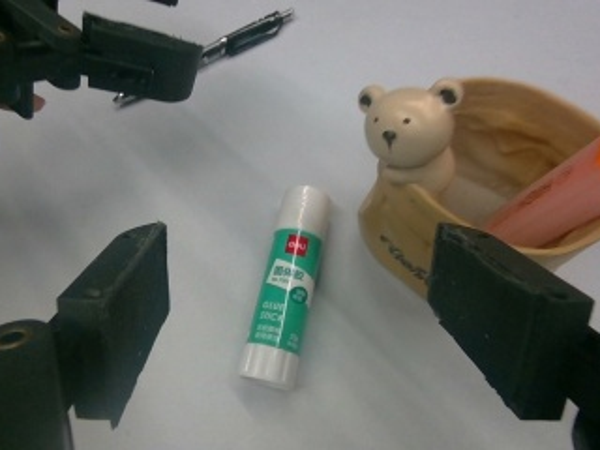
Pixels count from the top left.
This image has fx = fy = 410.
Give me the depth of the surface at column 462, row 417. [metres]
About 0.177 metres
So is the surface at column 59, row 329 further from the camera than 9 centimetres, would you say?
No
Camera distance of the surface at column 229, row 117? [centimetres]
About 26.9 centimetres
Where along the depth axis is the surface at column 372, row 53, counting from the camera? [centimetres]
About 28.4 centimetres
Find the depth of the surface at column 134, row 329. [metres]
About 0.075 metres
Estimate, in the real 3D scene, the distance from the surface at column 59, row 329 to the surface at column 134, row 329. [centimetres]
About 1.5 centimetres
